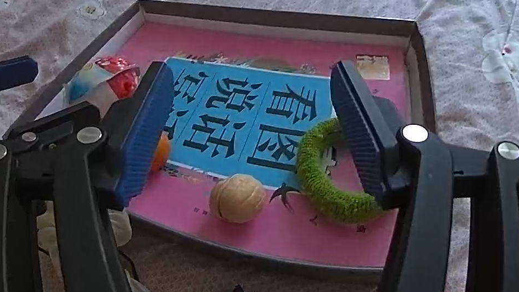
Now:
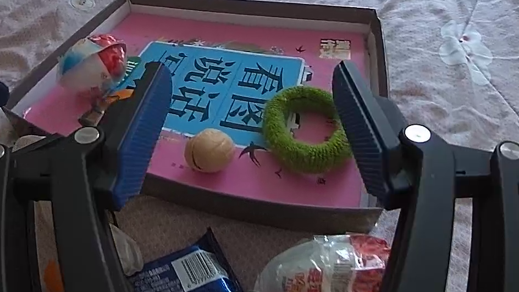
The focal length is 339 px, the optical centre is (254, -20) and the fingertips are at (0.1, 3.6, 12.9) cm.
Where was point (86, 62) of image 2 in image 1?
[95, 91]
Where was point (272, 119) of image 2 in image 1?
[308, 160]
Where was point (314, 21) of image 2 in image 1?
[348, 33]
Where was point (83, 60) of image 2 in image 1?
[92, 89]
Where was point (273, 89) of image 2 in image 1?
[306, 118]
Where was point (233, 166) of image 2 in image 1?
[263, 214]
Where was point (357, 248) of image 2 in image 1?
out of view
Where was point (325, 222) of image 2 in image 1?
[365, 277]
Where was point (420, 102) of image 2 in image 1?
[464, 128]
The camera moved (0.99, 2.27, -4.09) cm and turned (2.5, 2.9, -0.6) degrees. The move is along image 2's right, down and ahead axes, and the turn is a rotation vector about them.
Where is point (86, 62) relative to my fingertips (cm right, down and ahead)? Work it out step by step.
In image 1: (95, 91)
Lens distortion: too large to triangulate
Depth: about 25.6 cm
Right of the camera: about -14.3 cm
Down from the camera: about 6.9 cm
From the fingertips = (right, down, depth) - fingertips = (-14.3, 6.9, 25.6) - (0.1, 3.6, 12.9) = (-14.4, 3.3, 12.7) cm
Between the fingers? no
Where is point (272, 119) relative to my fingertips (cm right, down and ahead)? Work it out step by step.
In image 1: (308, 160)
Lens distortion: too large to triangulate
Depth: about 22.6 cm
Right of the camera: about 1.3 cm
Down from the camera: about 9.8 cm
From the fingertips = (right, down, depth) - fingertips = (1.3, 9.8, 22.6) - (0.1, 3.6, 12.9) = (1.2, 6.2, 9.7) cm
Between the fingers? no
